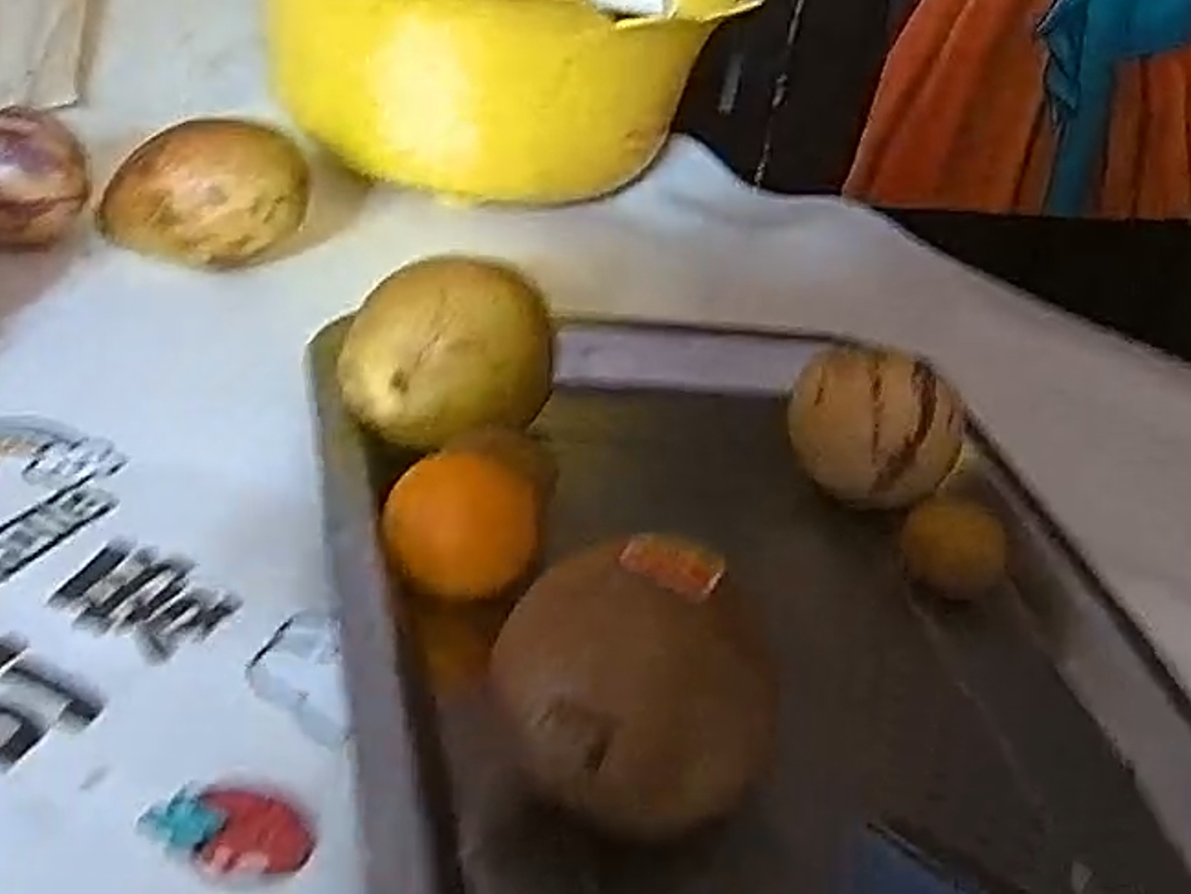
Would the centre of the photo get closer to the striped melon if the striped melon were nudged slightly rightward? no
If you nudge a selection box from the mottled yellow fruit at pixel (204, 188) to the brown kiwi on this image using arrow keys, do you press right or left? right
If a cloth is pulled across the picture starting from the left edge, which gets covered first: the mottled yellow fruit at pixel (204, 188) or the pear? the mottled yellow fruit
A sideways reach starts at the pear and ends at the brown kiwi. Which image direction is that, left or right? right
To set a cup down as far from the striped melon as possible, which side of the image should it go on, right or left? left
